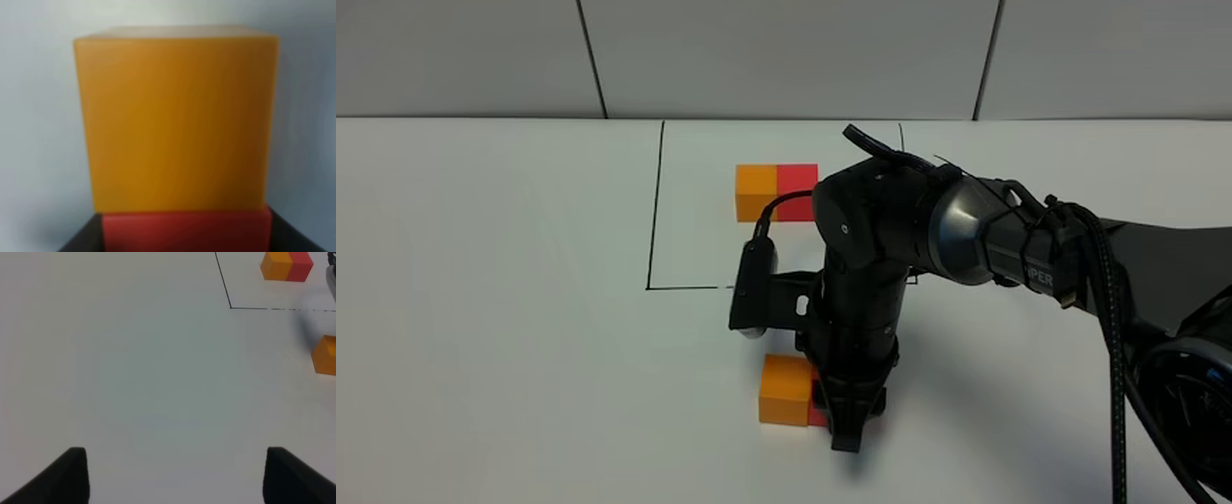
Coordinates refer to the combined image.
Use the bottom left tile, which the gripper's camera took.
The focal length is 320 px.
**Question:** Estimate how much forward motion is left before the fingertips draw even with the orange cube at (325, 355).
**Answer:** 32.8 centimetres

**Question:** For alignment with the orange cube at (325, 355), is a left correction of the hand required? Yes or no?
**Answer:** No

